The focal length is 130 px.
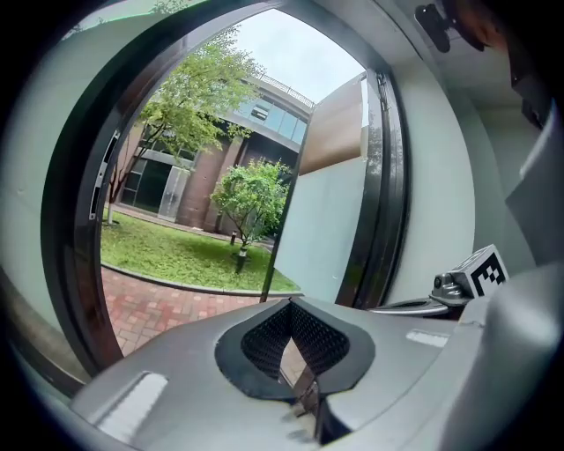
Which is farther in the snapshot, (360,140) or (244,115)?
(244,115)

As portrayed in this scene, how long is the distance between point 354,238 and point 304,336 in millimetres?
539

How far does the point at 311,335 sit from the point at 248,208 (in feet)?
10.854

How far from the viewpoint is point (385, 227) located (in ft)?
1.467

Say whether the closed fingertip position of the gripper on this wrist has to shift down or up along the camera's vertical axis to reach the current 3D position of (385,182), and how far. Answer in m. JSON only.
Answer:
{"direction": "up", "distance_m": 0.233}

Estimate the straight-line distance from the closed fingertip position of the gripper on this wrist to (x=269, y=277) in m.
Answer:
1.067

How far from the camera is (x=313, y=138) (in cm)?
96.9

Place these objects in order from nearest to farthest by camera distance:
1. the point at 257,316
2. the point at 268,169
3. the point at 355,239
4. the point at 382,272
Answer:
the point at 257,316 → the point at 382,272 → the point at 355,239 → the point at 268,169

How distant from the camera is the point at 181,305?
1146mm

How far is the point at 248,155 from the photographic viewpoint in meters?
5.042

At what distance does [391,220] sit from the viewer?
428mm

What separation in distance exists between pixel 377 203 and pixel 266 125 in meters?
6.150

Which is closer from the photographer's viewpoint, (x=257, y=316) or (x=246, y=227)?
(x=257, y=316)

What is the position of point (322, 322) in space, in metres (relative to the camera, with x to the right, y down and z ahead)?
(0.023, 0.057, 0.066)

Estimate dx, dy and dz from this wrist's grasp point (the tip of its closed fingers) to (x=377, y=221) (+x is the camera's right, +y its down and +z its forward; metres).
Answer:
(0.371, -0.071, 0.359)

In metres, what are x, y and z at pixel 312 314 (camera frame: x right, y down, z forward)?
(0.019, 0.056, 0.075)

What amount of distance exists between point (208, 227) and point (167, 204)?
1915 millimetres

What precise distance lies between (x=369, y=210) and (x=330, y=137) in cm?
62.5

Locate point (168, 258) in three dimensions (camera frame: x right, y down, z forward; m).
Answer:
(-2.115, 0.606, 1.969)

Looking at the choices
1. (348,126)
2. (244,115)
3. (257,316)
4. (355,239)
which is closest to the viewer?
(257,316)

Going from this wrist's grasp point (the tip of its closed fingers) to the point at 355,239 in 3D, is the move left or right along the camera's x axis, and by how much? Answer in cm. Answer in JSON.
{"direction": "right", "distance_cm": 30.1}

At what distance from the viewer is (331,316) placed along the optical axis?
0.069m

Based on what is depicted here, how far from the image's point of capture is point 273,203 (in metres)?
3.408

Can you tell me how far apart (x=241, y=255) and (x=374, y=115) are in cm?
250.5

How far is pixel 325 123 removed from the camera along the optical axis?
33.88 inches

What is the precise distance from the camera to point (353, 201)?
57.9cm
